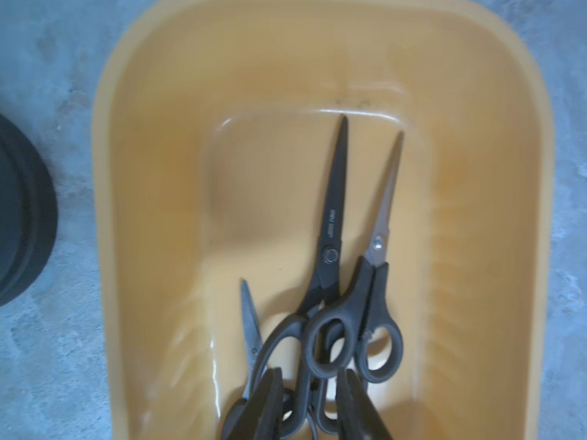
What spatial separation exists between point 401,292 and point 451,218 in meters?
0.049

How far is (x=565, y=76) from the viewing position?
0.466 feet

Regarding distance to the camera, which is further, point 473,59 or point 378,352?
point 378,352

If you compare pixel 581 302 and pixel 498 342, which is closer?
pixel 498 342

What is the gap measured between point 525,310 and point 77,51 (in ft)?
0.784

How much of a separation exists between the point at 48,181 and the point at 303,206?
133 mm

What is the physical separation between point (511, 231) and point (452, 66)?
0.240 feet

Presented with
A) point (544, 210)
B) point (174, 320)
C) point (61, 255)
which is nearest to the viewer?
point (544, 210)

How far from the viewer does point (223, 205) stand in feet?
0.471

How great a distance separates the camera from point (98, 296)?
5.88 inches

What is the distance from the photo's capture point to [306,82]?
0.134 m

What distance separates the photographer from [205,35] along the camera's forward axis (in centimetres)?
9.8

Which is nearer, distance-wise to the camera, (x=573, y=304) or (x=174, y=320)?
(x=174, y=320)

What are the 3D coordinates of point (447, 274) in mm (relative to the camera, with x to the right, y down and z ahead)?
(89, 29, 139)

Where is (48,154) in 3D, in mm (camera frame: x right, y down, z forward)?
(-126, -32, 145)

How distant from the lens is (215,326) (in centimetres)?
14.9

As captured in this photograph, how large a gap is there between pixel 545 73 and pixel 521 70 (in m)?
0.087

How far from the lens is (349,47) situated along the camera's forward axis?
11.4cm

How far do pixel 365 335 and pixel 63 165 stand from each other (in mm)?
184

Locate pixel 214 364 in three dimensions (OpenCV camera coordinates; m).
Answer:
(-0.045, 0.079, 0.150)

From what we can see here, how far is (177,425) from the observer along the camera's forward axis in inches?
4.97

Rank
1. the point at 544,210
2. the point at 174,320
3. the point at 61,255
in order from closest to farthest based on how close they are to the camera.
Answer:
1. the point at 544,210
2. the point at 174,320
3. the point at 61,255

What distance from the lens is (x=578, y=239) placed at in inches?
5.87
